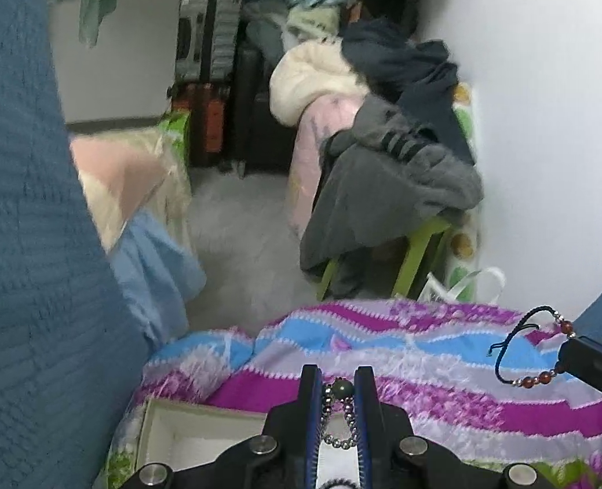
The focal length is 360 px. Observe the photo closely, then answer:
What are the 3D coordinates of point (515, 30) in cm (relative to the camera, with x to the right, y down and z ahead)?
(58.6, -64.1, 75.2)

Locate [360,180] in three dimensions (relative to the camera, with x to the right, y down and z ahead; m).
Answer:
(0.142, -0.156, 0.848)

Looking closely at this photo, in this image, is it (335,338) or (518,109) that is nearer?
(335,338)

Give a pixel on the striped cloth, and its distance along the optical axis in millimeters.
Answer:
[460,404], 446 millimeters

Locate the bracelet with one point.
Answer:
(529, 352)

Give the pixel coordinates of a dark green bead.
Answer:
(342,390)

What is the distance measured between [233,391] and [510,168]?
87.0cm

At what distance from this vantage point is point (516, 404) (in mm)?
448

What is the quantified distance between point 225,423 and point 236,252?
96.6 cm

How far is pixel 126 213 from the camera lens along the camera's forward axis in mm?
416

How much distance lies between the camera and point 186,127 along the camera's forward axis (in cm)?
133.0

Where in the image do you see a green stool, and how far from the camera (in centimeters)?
[419, 254], 84.2 centimeters

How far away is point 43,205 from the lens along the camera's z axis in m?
0.214

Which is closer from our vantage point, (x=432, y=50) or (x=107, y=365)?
(x=107, y=365)

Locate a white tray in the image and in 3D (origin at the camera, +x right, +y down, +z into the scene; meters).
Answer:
(170, 436), at (-0.159, 0.218, 0.355)

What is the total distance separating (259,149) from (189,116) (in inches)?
14.23

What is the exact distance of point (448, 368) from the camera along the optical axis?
1.540 feet

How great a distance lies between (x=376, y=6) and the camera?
122.4 cm

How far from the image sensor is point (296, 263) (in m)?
1.271

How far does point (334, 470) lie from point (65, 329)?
1.077 ft

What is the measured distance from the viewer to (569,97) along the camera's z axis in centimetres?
60.1

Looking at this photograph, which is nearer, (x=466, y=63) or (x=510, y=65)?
(x=510, y=65)
